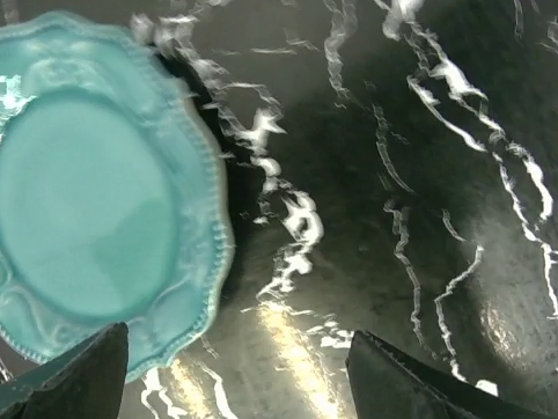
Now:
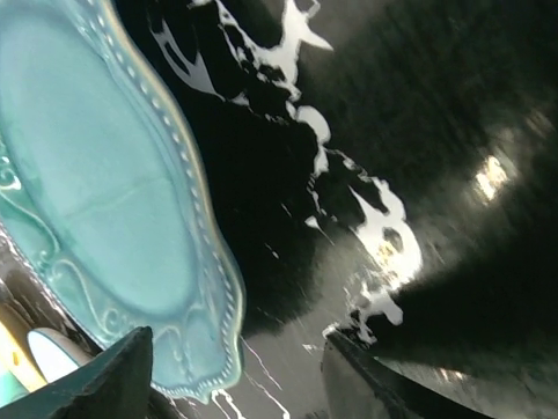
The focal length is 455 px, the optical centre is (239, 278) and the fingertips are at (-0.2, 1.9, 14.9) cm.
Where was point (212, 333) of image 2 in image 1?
[192, 296]
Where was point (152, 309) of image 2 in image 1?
[112, 312]
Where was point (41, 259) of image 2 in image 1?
out of view
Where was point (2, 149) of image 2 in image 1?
out of view
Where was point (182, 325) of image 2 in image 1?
[148, 312]
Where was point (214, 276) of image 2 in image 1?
[208, 245]
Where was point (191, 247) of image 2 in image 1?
[176, 240]
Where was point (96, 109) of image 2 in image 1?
[116, 158]
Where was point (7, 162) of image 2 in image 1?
out of view
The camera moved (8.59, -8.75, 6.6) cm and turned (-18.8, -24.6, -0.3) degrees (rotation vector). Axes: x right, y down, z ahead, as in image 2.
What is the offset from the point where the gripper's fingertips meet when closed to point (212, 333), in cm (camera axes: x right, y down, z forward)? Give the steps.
Same point in image 1: (192, 296)
Lens distortion: small
Without the rotation = (192, 296) rotated by (18.8, 24.6, 0.3) degrees = (398, 138)
Shift in y = 138 - 333 = -195 px
Pixels from centre = 138 - 278 = -140 px
Depth = (focal length * move down - pixels from centre * move ahead) / shift = (455 * (-8.75) - (-140) * 6.6) / (-195) = (-3981.25 - (-924)) / (-195) = -3057.25 / (-195) = 15.7 cm
Right of the camera = (x - centre x) * depth / focal length = (212 - 239) * 15.7 / 455 = -0.9 cm
Down from the camera = (y - centre y) * depth / focal length = (333 - 278) * 15.7 / 455 = 1.9 cm
From the fingertips = (right, down, depth) - fingertips = (-0.9, 1.9, 15.7) - (-0.2, 1.9, 14.9) = (-0.7, 0.0, 0.8) cm
Is that point where the fingertips would close? maybe
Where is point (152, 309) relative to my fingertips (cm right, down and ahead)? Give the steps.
Same point in image 1: (112, 312)
Lens distortion: small
Without the rotation = (112, 312) rotated by (18.8, 24.6, 0.3) degrees = (312, 159)
Shift in x = 312 - 152 = 160 px
Pixels from centre = 312 - 239 = 73 px
Depth = (focal length * move right - pixels from centre * move ahead) / shift = (455 * 8.59 - 73 * 6.6) / 160 = (3908.45 - 481.8) / 160 = 3426.65 / 160 = 21.4 cm
Right of the camera = (x - centre x) * depth / focal length = (152 - 239) * 21.4 / 455 = -4.1 cm
Down from the camera = (y - centre y) * depth / focal length = (309 - 278) * 21.4 / 455 = 1.5 cm
From the fingertips = (right, down, depth) - fingertips = (-4.1, 1.5, 21.4) - (-0.2, 1.9, 14.9) = (-3.9, -0.4, 6.5) cm
Is that point where the fingertips would close? no
